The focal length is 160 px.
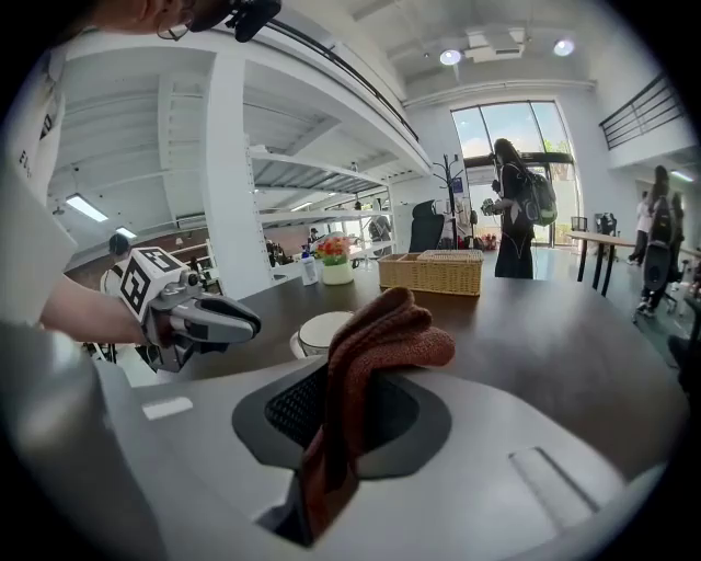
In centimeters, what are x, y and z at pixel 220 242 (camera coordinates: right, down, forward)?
(-64.6, -15.6, 71.0)

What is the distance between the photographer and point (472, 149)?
157.01 inches

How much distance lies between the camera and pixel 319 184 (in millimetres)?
1960

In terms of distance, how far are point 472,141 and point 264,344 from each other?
728.1 centimetres

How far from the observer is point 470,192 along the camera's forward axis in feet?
15.05

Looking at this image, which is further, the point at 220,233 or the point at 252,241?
the point at 252,241

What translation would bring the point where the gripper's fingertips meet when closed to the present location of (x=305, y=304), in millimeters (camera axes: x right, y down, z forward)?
(-134, 47, 421)

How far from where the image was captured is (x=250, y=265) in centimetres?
84.3

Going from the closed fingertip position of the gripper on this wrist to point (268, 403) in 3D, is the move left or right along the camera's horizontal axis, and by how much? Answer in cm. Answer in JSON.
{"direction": "left", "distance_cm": 2.4}

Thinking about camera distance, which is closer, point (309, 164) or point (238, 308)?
point (238, 308)

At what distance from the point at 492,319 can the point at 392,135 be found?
347.2cm

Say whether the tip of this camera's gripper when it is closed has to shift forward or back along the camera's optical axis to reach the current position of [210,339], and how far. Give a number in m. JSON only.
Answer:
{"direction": "forward", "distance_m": 0.047}

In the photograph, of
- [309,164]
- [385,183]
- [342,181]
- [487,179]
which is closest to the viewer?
[309,164]

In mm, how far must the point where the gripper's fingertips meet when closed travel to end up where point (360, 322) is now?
36

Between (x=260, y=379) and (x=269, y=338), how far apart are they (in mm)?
330

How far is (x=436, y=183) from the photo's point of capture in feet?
16.20

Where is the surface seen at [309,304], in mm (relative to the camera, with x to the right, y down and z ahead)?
(-125, 99, 522)

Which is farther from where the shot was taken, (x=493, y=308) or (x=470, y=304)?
(x=470, y=304)

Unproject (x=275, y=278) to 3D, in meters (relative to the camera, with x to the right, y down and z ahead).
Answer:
(-0.507, 0.037, 1.098)

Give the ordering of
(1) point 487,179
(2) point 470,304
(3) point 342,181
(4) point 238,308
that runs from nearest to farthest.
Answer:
(4) point 238,308 → (2) point 470,304 → (3) point 342,181 → (1) point 487,179

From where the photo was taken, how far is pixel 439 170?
4.73 metres

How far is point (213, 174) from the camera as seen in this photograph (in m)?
0.63

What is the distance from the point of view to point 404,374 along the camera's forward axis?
72mm

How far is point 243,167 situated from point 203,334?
100.1 centimetres

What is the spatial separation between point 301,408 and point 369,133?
3187mm

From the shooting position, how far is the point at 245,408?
0.04 metres

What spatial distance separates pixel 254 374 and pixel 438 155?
6899 millimetres
